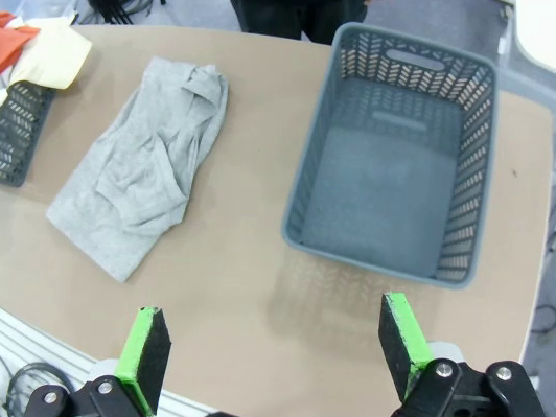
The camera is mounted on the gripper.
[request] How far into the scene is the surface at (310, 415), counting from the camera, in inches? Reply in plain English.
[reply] The surface at (310, 415) sits about 19.0 inches away.
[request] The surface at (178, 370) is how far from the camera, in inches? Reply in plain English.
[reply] Roughly 20.4 inches from the viewpoint.
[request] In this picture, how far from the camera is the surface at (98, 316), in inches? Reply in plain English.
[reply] Maybe 21.6 inches.
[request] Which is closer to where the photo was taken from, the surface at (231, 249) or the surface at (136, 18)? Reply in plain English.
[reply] The nearer one is the surface at (231, 249).
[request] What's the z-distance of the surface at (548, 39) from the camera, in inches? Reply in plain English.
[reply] The surface at (548, 39) sits about 21.8 inches away.
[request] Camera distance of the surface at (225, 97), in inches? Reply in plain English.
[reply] Approximately 22.6 inches.
